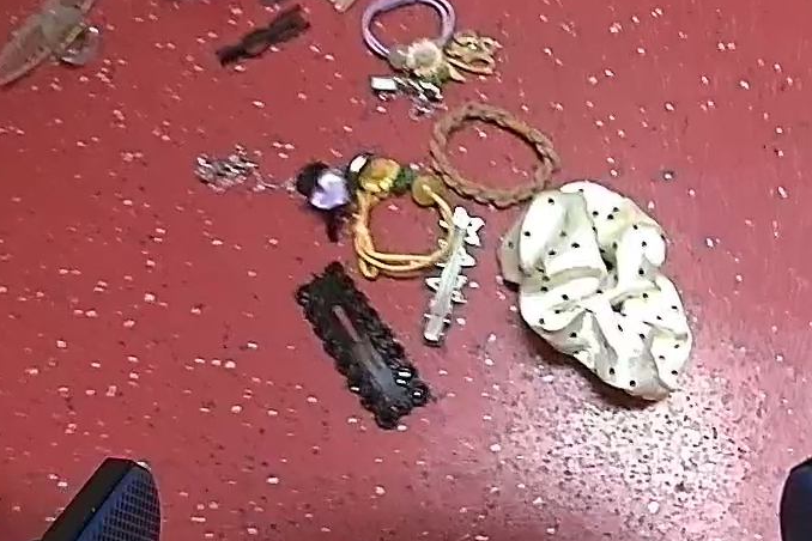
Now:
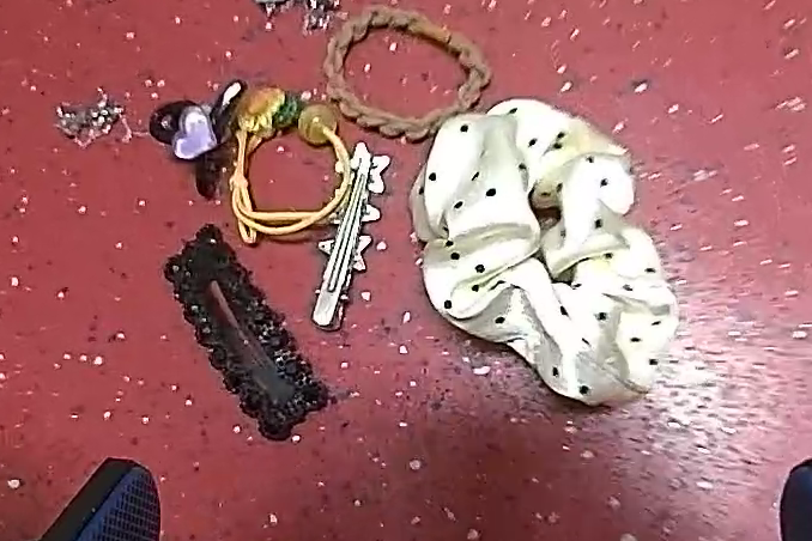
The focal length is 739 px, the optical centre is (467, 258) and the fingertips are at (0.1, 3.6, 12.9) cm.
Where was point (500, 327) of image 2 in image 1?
[572, 340]
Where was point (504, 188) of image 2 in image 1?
[584, 242]
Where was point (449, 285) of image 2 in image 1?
[542, 308]
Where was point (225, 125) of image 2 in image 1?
[353, 185]
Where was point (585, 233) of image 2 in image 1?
[631, 278]
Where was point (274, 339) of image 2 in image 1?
[390, 350]
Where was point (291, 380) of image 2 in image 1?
[402, 382]
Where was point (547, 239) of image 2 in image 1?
[606, 281]
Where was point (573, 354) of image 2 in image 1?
[626, 357]
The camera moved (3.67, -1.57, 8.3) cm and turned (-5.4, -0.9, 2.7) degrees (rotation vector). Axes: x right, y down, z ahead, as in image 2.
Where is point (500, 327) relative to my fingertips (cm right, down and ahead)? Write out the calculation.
Same point in image 1: (572, 340)
Lens distortion: small
Without the rotation = (572, 340) rotated by (5.4, 0.9, -2.7) degrees = (585, 265)
Parallax in x = 585 - 500 = 85 px
Pixels from centre = 585 - 467 = 118 px
Depth = (focal length * move right - pixels from centre * move ahead) / parallax = (739 * 3.67 - 118 * 8.3) / 85 = (2712.13 - 979.4) / 85 = 1732.73 / 85 = 20.4 cm
Right of the camera = (x - centre x) * depth / focal length = (500 - 467) * 20.4 / 739 = 0.9 cm
Down from the camera = (y - centre y) * depth / focal length = (327 - 258) * 20.4 / 739 = 1.9 cm
From the fingertips = (right, down, depth) - fingertips = (0.9, 1.9, 20.4) - (0.1, 3.6, 12.9) = (0.8, -1.7, 7.5) cm
Between the fingers? no
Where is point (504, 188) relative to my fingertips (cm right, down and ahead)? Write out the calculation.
Same point in image 1: (584, 242)
Lens distortion: small
Without the rotation = (584, 242) rotated by (5.4, 0.9, -2.7) degrees = (594, 166)
Parallax in x = 594 - 504 = 90 px
Pixels from centre = 594 - 467 = 127 px
Depth = (focal length * move right - pixels from centre * move ahead) / parallax = (739 * 3.67 - 127 * 8.3) / 90 = (2712.13 - 1054.1) / 90 = 1658.03 / 90 = 18.4 cm
Right of the camera = (x - centre x) * depth / focal length = (504 - 467) * 18.4 / 739 = 0.9 cm
Down from the camera = (y - centre y) * depth / focal length = (188 - 258) * 18.4 / 739 = -1.7 cm
From the fingertips = (right, down, depth) - fingertips = (0.9, -1.7, 18.4) - (0.1, 3.6, 12.9) = (0.8, -5.3, 5.5) cm
Between the fingers? no
